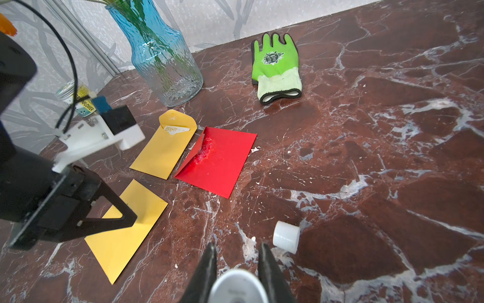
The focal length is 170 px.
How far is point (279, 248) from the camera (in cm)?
18.2
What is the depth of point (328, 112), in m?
0.262
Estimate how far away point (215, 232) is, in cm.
21.4
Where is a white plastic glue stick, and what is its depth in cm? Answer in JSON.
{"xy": [237, 287], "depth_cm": 6.6}
